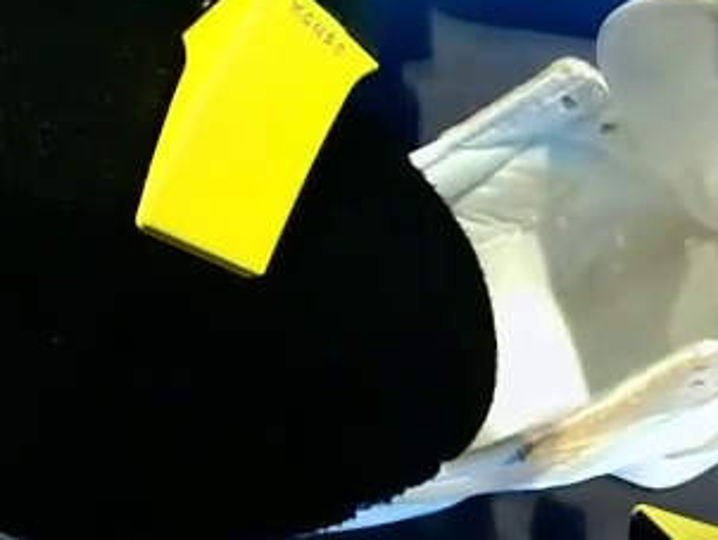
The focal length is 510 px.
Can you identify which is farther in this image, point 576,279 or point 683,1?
point 576,279

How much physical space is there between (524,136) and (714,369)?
7.7cm

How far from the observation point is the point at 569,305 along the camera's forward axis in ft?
0.564

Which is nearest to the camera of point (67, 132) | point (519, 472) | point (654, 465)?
point (67, 132)

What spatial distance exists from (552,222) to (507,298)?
1.34 inches

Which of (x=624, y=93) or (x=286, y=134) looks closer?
(x=286, y=134)

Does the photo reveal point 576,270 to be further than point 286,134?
Yes

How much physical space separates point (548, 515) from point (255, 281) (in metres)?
0.156

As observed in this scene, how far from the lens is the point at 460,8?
0.317 metres

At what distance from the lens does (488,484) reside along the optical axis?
104 millimetres

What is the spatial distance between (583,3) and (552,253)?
0.900 feet

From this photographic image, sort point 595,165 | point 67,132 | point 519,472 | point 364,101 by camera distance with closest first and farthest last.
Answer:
point 67,132
point 519,472
point 595,165
point 364,101

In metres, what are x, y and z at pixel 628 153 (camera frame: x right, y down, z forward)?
(0.072, -0.034, 0.121)

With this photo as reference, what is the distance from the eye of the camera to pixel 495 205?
14.8 centimetres

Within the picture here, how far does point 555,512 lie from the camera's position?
6.50 inches

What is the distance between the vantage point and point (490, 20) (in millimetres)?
309

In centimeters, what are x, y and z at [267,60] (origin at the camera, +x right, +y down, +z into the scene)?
(-1.3, -2.9, 6.4)

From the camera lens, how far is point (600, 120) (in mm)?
115

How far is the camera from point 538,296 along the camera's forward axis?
6.92 inches

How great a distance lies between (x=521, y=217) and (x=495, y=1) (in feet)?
0.820

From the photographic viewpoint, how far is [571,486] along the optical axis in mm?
169

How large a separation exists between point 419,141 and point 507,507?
18.1cm

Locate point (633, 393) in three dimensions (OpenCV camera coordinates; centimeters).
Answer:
(5.2, 2.3, 8.4)
